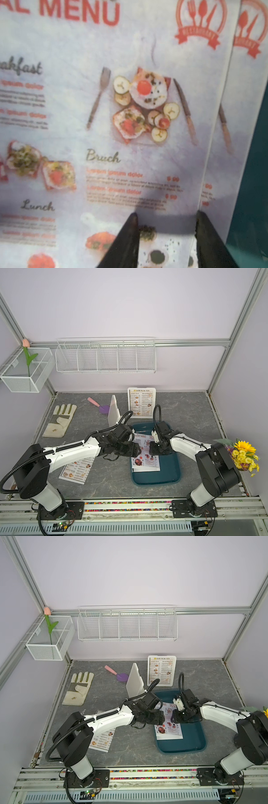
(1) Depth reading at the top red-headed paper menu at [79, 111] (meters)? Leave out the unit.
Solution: 0.082
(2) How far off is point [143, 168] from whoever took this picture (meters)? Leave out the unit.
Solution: 0.085
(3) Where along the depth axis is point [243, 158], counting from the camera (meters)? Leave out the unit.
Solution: 0.074
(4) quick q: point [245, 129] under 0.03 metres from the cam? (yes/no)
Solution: no
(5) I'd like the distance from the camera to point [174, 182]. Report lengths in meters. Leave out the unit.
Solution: 0.084
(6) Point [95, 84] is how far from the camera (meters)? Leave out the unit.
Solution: 0.078
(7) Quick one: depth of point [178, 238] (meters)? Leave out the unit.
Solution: 0.093
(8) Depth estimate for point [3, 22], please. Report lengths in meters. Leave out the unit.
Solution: 0.078
